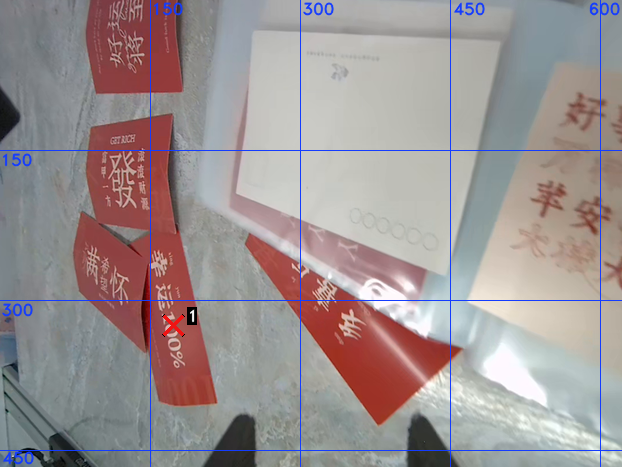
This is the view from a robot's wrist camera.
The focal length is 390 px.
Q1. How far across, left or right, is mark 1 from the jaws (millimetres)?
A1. Left 146 mm

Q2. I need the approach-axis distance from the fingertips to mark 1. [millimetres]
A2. Roughly 200 mm

